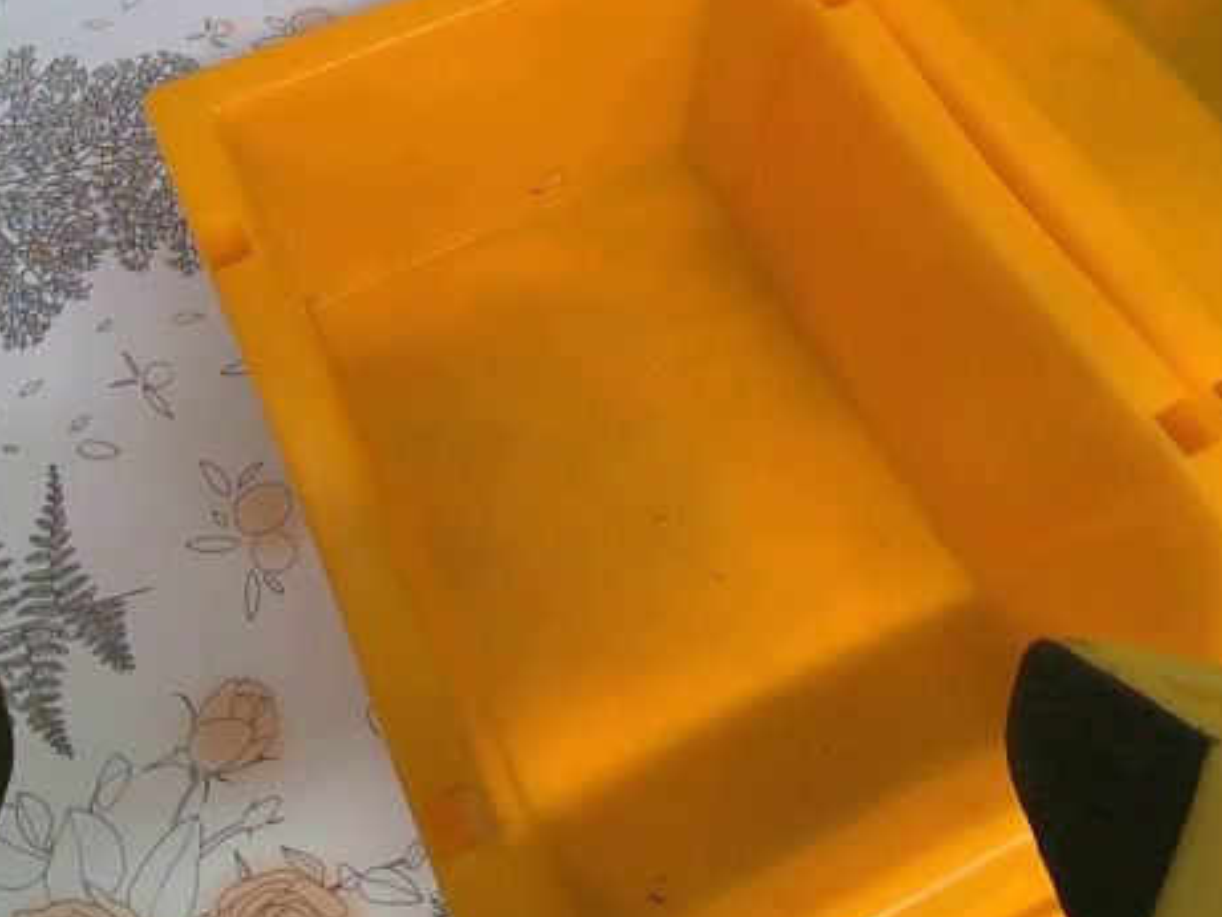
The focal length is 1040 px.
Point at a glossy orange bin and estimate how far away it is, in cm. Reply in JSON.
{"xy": [707, 421], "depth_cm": 22.5}
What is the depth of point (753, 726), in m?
0.199
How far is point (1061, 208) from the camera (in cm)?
15.8
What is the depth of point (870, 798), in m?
0.192
